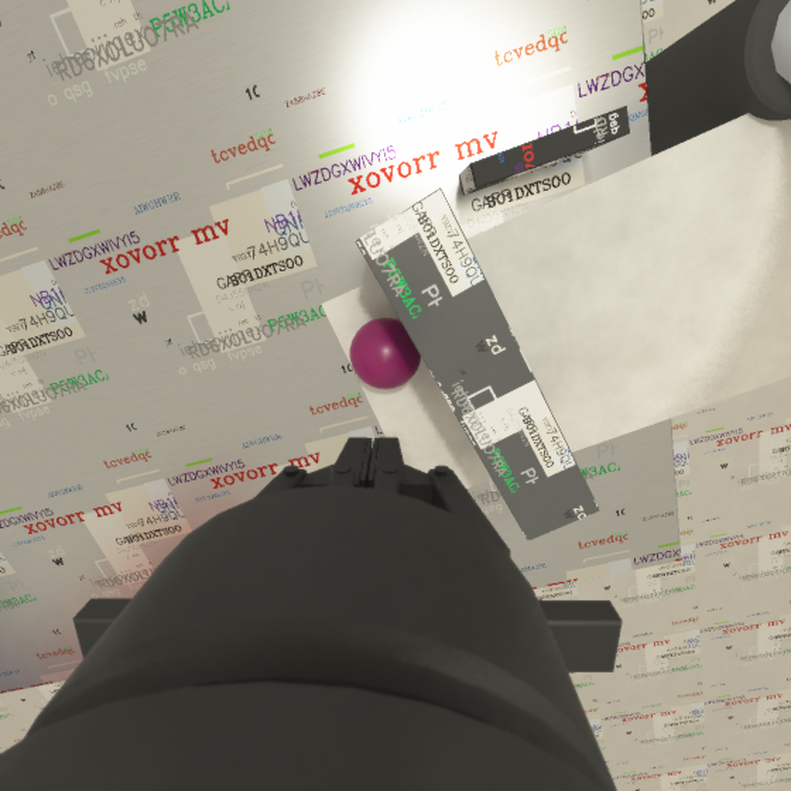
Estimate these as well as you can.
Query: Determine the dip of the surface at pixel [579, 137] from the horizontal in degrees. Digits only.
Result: 0
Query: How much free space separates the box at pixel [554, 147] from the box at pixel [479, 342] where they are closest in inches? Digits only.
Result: 0.9
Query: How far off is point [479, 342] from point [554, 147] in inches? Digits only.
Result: 5.0
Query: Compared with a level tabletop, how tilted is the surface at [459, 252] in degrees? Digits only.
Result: 0
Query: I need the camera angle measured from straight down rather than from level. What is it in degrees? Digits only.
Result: 21
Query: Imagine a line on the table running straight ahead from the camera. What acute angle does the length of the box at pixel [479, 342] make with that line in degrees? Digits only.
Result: 34
